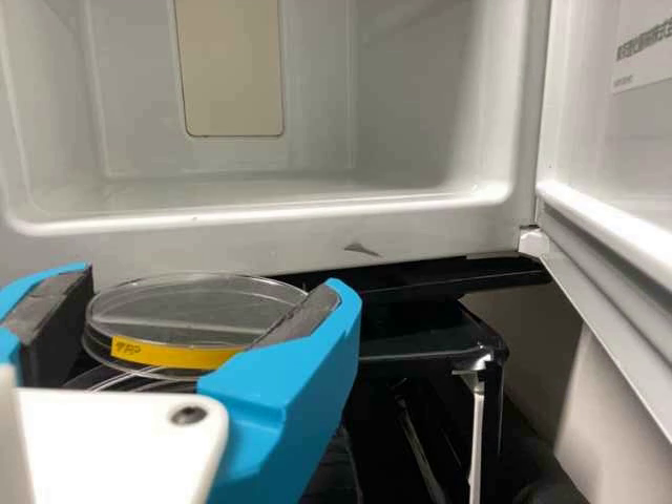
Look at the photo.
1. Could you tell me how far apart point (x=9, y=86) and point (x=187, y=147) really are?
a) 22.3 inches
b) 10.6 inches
b)
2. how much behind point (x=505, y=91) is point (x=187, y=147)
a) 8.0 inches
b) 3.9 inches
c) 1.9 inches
a)
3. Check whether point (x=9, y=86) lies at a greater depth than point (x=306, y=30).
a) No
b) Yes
a)
